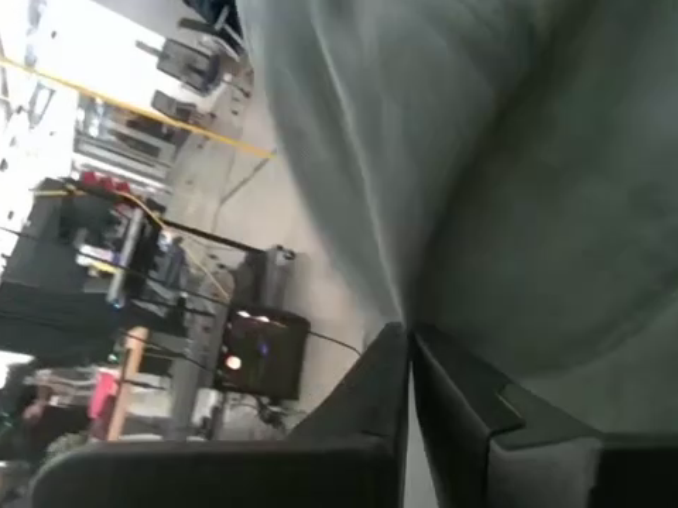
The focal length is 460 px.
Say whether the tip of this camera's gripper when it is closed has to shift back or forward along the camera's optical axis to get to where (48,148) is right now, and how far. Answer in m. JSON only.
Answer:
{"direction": "forward", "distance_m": 4.268}

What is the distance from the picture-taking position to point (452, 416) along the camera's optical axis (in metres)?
0.07

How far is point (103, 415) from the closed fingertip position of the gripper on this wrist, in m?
2.62

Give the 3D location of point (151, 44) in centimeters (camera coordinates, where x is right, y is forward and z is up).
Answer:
(-215.3, 536.6, 242.2)

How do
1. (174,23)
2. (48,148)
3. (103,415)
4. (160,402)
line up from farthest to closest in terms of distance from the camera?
(174,23), (48,148), (160,402), (103,415)

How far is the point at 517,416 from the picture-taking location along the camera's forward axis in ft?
0.20

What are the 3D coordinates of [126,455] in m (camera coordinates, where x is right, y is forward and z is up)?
(-0.016, 0.035, -0.015)

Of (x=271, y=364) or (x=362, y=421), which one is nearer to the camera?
(x=362, y=421)

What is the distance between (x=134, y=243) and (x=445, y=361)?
9.136 feet

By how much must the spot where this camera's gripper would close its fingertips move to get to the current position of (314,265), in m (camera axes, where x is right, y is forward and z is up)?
(-0.163, 2.734, -0.054)

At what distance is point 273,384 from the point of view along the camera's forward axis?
2486mm

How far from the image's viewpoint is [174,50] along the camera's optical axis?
5.54 metres

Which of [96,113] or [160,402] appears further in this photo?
[96,113]

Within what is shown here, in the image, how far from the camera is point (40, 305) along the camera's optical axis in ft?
7.97

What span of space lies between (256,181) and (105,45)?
7.995ft

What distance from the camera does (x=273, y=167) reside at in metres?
4.05

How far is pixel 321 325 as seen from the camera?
8.358 ft

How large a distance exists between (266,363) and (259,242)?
146.5 centimetres

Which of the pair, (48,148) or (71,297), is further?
(48,148)

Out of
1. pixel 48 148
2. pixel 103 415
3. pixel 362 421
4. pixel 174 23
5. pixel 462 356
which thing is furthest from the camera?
pixel 174 23

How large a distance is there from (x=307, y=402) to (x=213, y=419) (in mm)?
797

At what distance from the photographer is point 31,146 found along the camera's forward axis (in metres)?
4.29

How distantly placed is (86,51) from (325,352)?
4.46 metres

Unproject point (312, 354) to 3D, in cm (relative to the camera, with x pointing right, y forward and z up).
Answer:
(-14.0, 252.4, -55.6)

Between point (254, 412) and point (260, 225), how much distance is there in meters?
1.59

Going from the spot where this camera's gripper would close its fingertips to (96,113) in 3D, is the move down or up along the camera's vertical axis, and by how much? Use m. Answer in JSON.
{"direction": "up", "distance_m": 1.499}

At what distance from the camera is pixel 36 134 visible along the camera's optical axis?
14.164 feet
